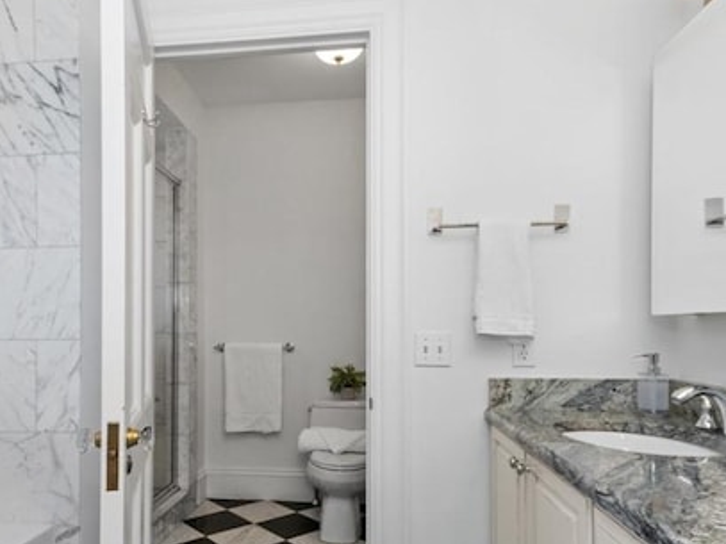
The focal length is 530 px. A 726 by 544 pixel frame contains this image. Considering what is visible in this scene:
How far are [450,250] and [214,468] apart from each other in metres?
2.40

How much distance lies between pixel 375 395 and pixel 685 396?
86cm

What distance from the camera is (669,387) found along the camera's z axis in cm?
176

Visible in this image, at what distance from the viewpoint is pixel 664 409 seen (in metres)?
1.74

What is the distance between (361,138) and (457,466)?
2.36 metres

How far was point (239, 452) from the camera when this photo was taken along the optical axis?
11.0 feet

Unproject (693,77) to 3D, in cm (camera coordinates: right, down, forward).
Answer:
(90, -53, 163)

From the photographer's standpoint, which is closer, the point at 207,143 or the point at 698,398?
the point at 698,398

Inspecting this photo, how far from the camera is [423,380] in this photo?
1799 millimetres

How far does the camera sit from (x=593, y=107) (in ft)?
6.12

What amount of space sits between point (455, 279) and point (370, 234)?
325mm

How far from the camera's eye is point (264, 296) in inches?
137

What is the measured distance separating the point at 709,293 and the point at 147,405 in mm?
1589

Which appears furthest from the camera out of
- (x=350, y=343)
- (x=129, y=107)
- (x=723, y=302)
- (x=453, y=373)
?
(x=350, y=343)

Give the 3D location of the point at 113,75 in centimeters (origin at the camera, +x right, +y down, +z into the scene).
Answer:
(-52, -41, 107)

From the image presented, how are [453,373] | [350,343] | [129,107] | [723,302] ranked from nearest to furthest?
[129,107], [723,302], [453,373], [350,343]

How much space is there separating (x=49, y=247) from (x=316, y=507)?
2.31 metres

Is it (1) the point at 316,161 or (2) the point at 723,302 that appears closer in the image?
(2) the point at 723,302

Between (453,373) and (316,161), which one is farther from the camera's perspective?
(316,161)

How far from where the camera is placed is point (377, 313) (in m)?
1.80

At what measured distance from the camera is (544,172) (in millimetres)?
1849

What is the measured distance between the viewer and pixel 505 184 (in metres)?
1.85

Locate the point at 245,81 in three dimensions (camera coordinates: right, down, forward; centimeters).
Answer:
(-72, -114, 318)
